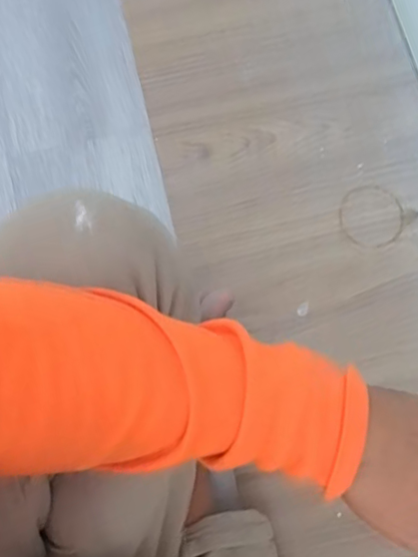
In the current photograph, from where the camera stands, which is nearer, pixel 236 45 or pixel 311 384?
pixel 311 384

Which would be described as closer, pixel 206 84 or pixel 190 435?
pixel 190 435

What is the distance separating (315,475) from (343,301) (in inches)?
10.69

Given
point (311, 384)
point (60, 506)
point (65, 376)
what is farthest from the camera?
point (60, 506)

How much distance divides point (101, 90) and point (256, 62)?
0.557 feet

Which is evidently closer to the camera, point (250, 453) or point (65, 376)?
point (65, 376)

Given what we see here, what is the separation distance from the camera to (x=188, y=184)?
57.6 cm

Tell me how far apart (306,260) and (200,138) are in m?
0.167

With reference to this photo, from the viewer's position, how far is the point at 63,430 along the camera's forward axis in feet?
0.930

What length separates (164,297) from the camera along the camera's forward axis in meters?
0.365

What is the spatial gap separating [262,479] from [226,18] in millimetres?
472

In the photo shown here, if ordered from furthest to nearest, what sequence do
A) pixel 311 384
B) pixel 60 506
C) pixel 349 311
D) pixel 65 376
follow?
1. pixel 349 311
2. pixel 60 506
3. pixel 311 384
4. pixel 65 376

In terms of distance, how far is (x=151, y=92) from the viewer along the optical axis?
0.596 m

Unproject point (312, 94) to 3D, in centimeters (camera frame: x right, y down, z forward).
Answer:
(10.8, -19.2, 58.1)

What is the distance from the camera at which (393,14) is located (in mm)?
596

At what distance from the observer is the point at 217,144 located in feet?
1.900

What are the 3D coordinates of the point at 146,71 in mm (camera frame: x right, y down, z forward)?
(-68, -224, 598)

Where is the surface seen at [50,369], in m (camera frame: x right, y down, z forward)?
(-0.075, 0.043, 0.271)

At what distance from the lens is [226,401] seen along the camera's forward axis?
29.6 centimetres

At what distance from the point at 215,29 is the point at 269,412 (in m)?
0.451

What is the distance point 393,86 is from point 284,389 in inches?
16.19

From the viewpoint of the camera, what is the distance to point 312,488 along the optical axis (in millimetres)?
537

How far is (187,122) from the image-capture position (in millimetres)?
586
